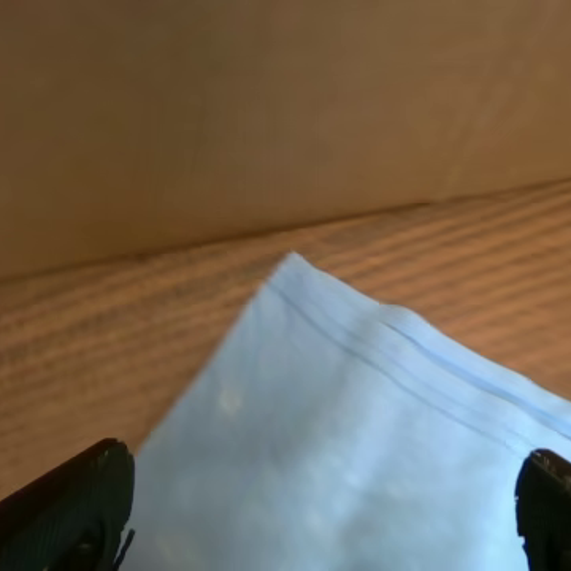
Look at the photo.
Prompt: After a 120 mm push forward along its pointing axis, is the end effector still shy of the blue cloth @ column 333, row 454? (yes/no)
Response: no

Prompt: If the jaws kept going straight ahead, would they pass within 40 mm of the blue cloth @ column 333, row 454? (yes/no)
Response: no

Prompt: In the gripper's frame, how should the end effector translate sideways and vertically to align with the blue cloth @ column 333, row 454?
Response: right: 2 mm, down: 62 mm

